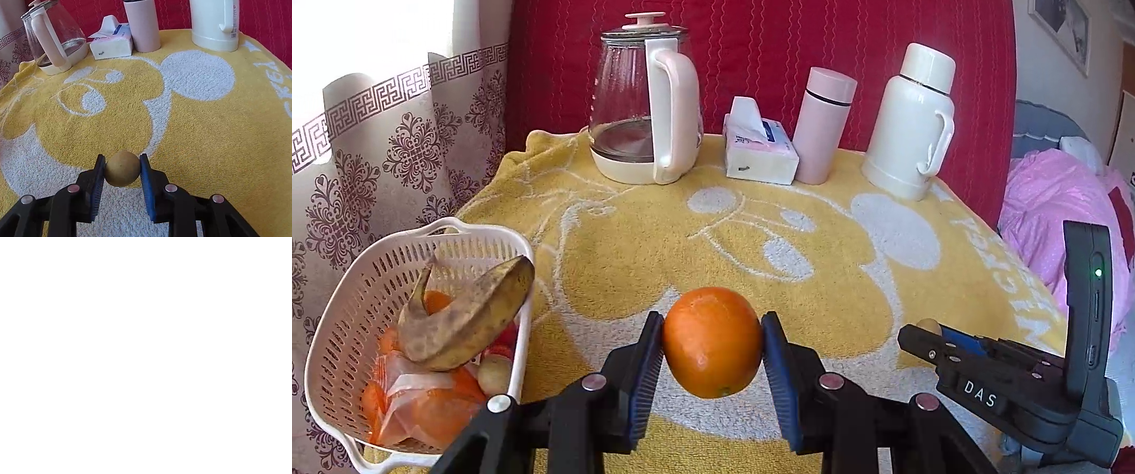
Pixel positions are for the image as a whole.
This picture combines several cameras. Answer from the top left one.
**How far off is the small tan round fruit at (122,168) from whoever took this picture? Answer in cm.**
10.3

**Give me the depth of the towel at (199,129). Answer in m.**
0.172

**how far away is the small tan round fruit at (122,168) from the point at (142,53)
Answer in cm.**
28.9

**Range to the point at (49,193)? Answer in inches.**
5.3

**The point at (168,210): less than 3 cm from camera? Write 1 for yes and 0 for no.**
0

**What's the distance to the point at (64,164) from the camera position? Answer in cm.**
16.0

